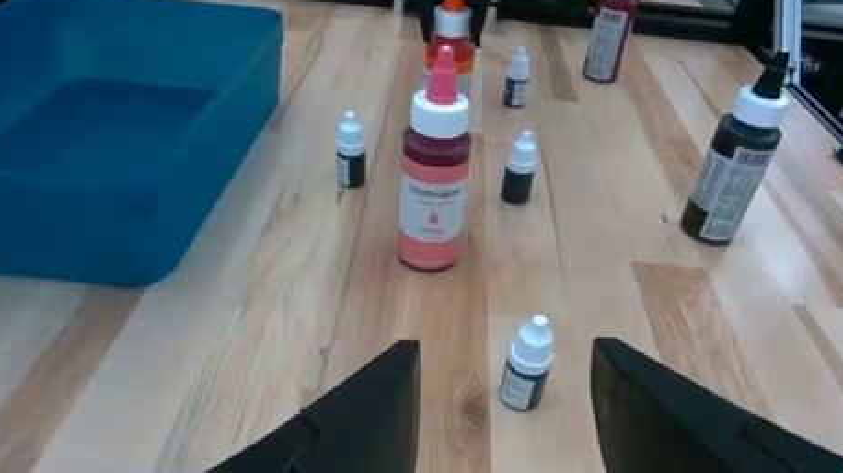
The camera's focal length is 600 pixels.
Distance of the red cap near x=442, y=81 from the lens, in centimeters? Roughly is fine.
28 centimetres
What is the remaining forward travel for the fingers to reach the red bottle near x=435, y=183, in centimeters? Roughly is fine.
20 centimetres
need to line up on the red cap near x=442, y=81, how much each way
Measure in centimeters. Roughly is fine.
left: 2 centimetres, then up: 4 centimetres
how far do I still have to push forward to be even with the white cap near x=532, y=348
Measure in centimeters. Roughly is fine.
13 centimetres
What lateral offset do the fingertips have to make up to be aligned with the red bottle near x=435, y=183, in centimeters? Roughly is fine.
left: 2 centimetres
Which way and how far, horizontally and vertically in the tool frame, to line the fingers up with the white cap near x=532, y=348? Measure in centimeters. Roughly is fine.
right: 2 centimetres, then down: 6 centimetres
